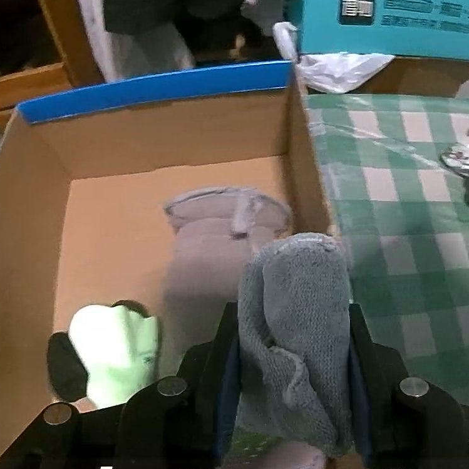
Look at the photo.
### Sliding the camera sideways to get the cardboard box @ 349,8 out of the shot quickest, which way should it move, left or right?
left

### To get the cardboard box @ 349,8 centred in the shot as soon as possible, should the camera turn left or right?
right

